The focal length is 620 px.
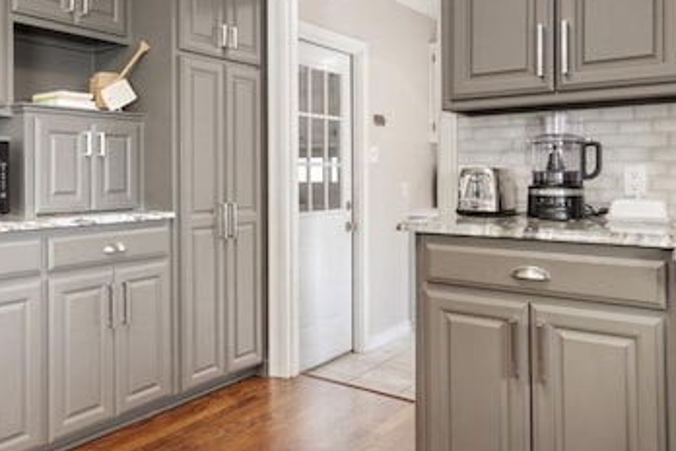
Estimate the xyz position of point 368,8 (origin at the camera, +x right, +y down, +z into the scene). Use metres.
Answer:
(0.20, -1.50, 4.30)

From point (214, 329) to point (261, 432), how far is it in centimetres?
60

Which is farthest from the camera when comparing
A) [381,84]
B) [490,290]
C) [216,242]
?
[381,84]

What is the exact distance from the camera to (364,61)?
13.8 feet

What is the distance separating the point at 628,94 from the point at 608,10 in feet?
0.95

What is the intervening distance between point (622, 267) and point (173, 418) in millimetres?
2000

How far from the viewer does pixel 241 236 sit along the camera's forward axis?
3362 millimetres

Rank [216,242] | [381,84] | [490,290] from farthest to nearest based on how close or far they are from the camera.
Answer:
1. [381,84]
2. [216,242]
3. [490,290]

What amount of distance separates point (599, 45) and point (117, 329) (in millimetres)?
2171

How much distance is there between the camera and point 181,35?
2898 millimetres

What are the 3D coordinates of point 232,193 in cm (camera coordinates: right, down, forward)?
(-57, -17, 328)

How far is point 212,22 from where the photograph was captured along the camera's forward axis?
307 centimetres

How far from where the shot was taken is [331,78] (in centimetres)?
404

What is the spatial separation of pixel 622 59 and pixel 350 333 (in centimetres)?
257

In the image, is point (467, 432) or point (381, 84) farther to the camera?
point (381, 84)

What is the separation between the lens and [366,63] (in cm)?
423

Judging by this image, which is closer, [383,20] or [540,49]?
[540,49]

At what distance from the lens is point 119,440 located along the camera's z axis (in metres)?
2.67

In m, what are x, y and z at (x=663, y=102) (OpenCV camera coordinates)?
(1.13, -0.45, 2.42)

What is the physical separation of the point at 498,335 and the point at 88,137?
1.85 meters

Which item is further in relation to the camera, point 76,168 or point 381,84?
point 381,84

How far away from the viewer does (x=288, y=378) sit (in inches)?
142

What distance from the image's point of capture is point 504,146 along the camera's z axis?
9.18ft
